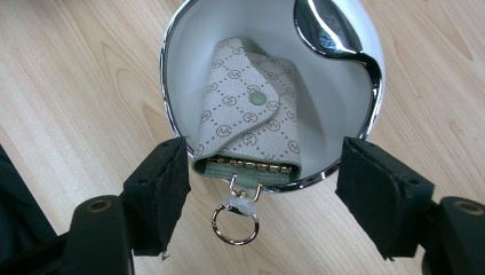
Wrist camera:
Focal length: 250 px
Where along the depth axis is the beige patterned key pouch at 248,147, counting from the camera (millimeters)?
about 141 mm

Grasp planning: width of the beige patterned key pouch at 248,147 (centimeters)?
about 5.8 cm

